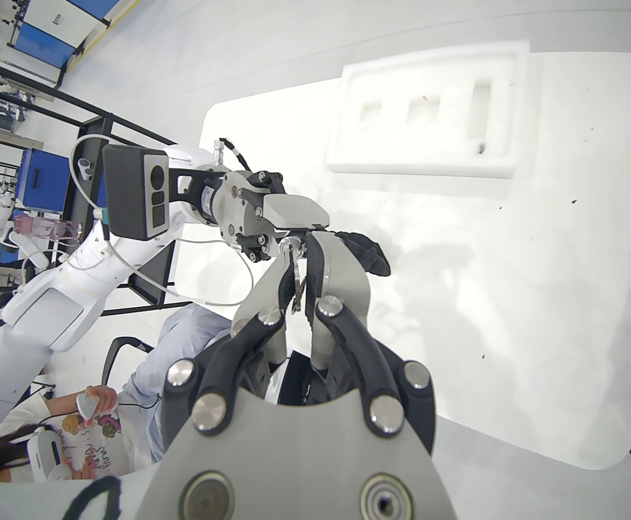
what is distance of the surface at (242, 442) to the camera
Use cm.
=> 5.3 centimetres
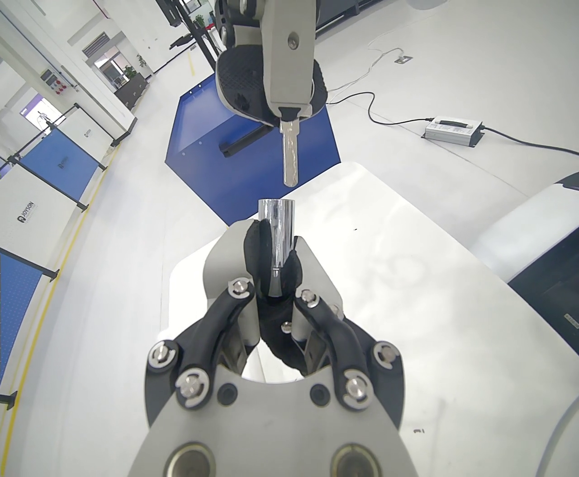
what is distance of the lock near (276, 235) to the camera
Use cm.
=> 10.9 centimetres
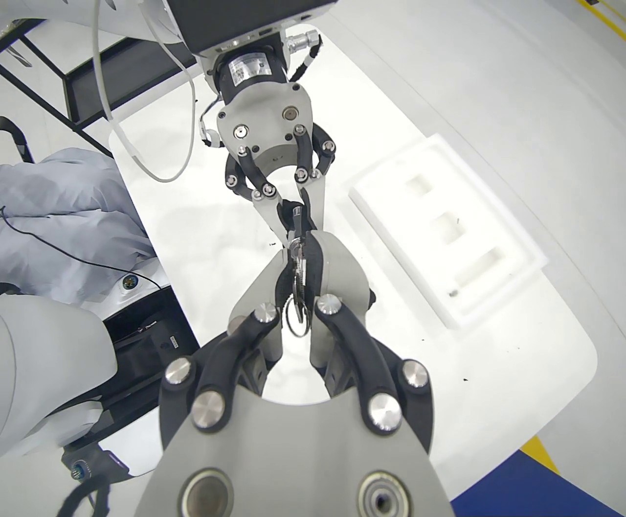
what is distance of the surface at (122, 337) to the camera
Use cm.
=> 74.3 centimetres
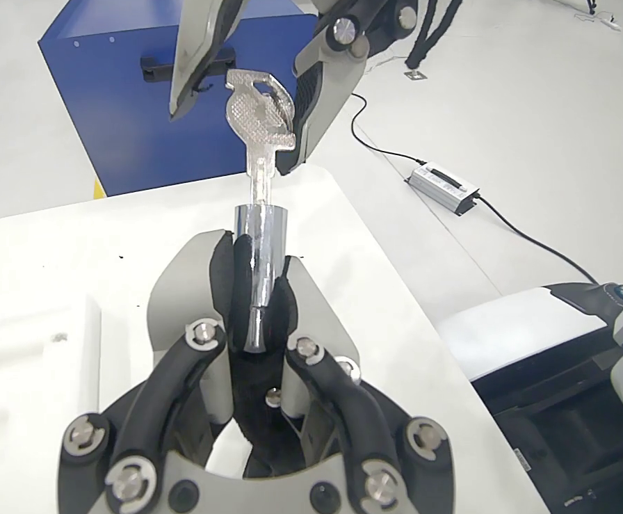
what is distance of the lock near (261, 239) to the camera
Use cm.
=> 11.2 centimetres
